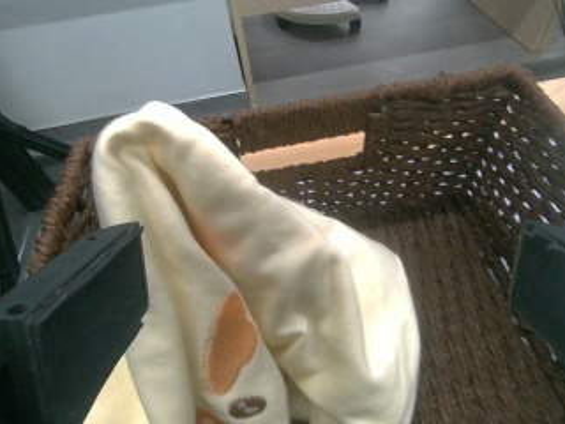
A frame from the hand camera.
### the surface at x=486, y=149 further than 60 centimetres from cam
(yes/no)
no

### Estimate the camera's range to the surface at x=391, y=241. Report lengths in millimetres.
283 millimetres

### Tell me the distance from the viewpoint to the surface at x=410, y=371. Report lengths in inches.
7.1 inches

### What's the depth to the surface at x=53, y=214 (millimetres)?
175 millimetres

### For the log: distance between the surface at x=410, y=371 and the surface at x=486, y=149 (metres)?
0.159 metres

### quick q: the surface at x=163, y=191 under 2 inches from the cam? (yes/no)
no

